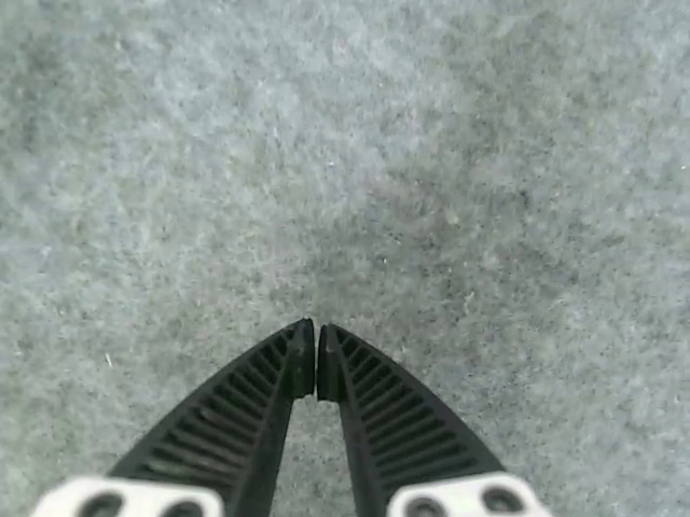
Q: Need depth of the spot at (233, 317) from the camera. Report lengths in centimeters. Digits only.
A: 14.3
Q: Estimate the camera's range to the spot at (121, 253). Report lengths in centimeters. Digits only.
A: 13.9
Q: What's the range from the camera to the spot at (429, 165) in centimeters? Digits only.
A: 14.6
